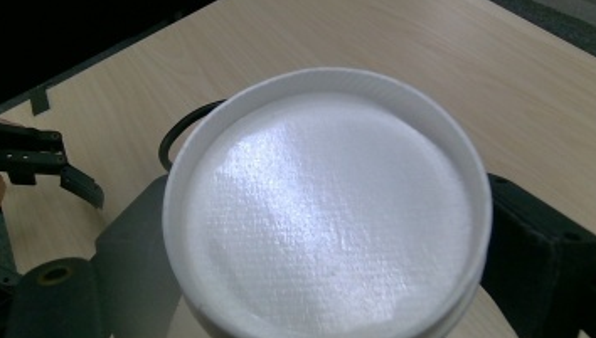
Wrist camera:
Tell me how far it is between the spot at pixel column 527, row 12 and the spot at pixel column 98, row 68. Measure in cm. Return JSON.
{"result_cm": 163.2}

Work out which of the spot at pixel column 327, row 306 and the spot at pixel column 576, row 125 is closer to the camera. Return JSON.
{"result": "spot at pixel column 327, row 306"}

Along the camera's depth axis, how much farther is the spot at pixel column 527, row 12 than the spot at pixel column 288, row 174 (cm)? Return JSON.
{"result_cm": 139.5}

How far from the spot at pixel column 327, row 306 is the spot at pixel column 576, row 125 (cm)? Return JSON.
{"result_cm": 40.0}

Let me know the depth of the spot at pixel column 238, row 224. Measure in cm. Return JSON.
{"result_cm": 7.5}

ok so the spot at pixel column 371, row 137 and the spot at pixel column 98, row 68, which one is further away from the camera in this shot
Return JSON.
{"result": "spot at pixel column 98, row 68"}

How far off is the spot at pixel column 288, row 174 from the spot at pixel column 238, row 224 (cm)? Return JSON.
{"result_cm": 1.5}

